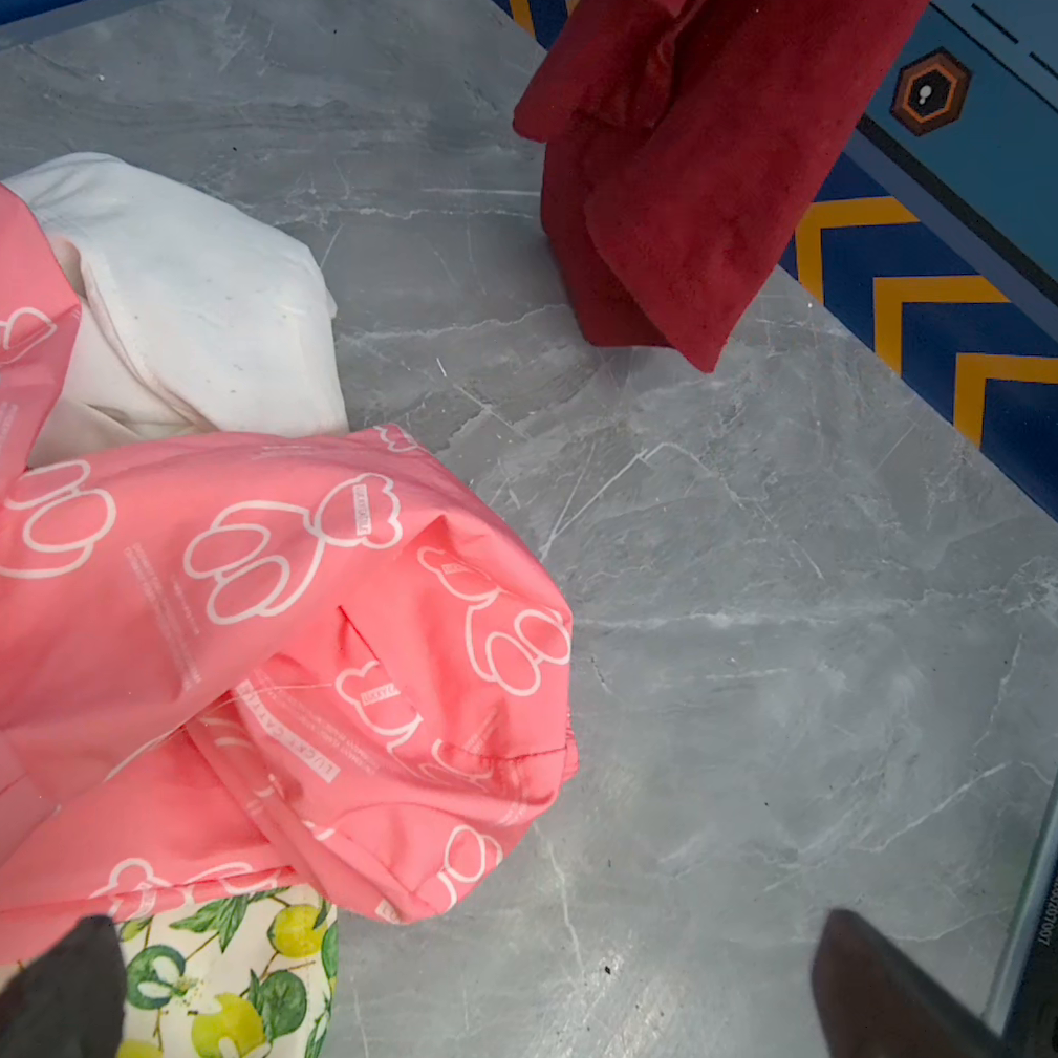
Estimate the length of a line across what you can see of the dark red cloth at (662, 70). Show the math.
Actual size ≈ 13.2 cm
Edge pixels: (570, 17), (829, 168)
Size in pixels = √((829 - 570)² + (168 - 17)²) = 300 px
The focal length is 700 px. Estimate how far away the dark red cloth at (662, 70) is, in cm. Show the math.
Distance from the camera = focal length · actual size / size in pixels = 700 · 13.2 / 300 = 30.8 cm
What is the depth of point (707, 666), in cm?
36.9
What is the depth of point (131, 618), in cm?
20.4
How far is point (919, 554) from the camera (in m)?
0.446
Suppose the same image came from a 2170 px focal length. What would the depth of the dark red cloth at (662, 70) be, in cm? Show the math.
Distance from the camera = focal length · actual size / size in pixels = 2170 · 13.2 / 300 = 95.5 cm
